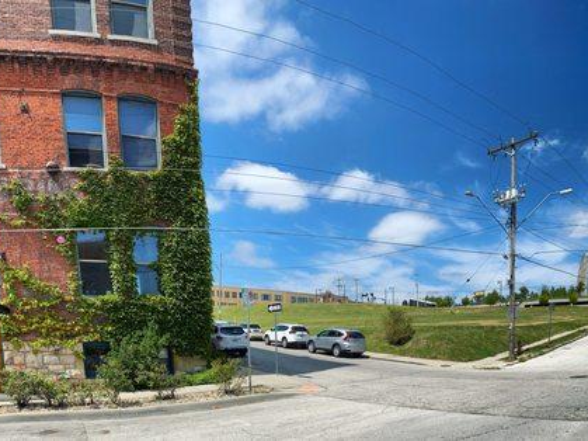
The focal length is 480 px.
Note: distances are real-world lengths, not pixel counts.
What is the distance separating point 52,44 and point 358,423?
15.8 m

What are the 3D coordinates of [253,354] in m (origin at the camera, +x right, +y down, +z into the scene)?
(-2.53, 8.53, 31.09)

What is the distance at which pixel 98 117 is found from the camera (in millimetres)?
17853

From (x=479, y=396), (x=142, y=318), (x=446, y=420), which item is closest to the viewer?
(x=446, y=420)

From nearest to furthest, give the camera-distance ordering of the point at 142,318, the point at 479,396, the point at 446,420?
the point at 446,420
the point at 479,396
the point at 142,318

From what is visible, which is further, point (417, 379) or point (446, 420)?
point (417, 379)

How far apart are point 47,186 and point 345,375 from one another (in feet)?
44.4

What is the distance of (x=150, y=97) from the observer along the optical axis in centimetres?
1811

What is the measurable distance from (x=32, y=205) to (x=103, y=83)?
4824mm

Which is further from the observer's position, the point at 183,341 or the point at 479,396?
the point at 183,341

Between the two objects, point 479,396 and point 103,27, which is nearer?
point 479,396

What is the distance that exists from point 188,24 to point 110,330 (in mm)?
11701

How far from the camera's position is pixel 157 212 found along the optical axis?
1793 centimetres

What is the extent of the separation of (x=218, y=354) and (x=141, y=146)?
27.9 feet

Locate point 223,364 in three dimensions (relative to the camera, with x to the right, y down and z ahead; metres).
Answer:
(-2.38, 4.96, 16.94)

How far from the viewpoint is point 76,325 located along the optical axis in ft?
55.9

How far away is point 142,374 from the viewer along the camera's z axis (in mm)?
15825

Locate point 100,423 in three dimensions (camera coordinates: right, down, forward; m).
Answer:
(-4.60, 4.86, 12.02)

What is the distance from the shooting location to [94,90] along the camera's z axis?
17.6 metres

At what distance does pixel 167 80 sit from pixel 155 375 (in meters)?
10.4

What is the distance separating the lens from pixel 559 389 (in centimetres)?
1479

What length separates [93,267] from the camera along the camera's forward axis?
17626 mm

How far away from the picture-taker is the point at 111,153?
58.2 ft
